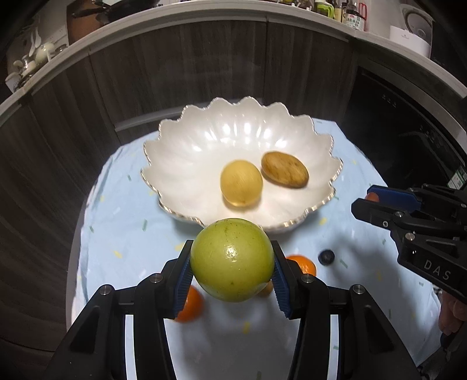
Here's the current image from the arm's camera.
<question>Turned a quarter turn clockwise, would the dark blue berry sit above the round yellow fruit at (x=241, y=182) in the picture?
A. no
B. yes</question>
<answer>A</answer>
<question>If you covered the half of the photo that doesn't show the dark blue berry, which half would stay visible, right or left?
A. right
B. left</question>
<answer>A</answer>
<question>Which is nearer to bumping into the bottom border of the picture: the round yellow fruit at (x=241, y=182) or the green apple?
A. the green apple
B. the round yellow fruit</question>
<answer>A</answer>
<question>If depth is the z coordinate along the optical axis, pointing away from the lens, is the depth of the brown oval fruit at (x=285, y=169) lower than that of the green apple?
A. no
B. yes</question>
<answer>A</answer>
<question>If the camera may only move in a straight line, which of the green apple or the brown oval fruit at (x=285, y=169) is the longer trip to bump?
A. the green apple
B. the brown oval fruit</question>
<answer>B</answer>
